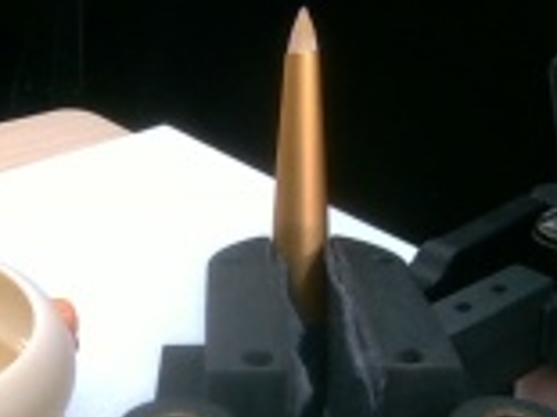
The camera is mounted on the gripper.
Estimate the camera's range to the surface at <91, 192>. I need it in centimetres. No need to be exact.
52 centimetres, roughly.

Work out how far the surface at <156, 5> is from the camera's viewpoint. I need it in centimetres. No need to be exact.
It's 136 centimetres away.

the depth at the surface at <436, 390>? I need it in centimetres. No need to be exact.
The camera is 7 centimetres from the surface at <436, 390>.

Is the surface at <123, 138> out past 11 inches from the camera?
Yes

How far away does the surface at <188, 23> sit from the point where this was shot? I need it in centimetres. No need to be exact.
Close to 133 centimetres.

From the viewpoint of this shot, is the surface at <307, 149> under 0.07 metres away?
No

